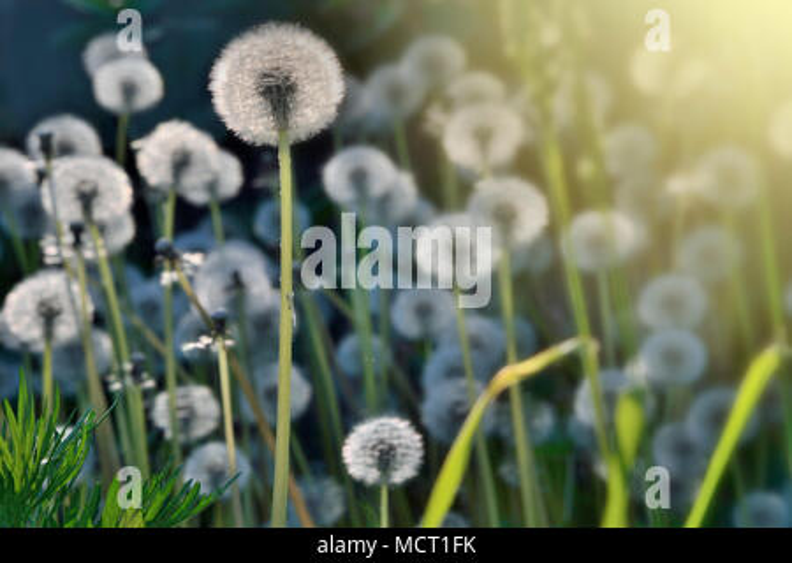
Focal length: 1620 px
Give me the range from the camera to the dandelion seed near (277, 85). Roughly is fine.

around 544 mm

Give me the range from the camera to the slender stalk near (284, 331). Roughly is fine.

around 520 mm

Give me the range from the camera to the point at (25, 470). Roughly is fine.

around 525 mm

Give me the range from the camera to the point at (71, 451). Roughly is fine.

around 531 mm

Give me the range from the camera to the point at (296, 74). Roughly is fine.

around 547 mm

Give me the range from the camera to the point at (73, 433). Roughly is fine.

around 531 mm

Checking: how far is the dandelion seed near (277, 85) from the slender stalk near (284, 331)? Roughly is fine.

around 86 mm

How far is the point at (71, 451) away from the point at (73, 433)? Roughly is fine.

around 6 mm

